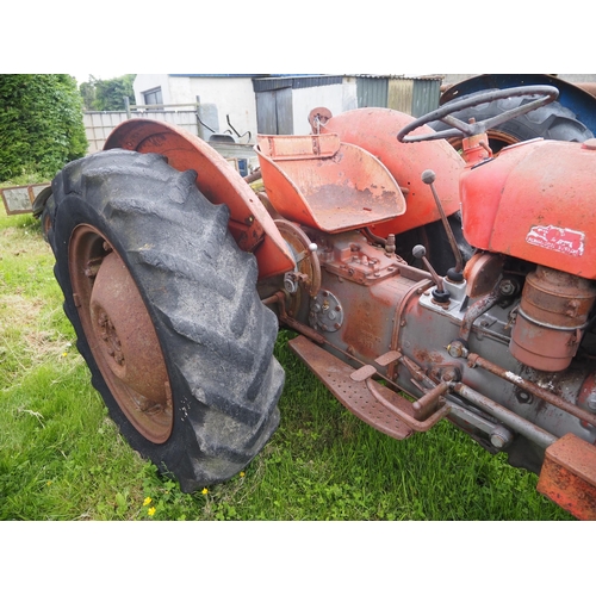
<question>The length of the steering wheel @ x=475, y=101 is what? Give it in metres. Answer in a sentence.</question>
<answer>I make the steering wheel @ x=475, y=101 about 0.49 meters.</answer>
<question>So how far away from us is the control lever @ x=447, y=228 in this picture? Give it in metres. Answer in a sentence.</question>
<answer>The depth is 1.95 meters.</answer>
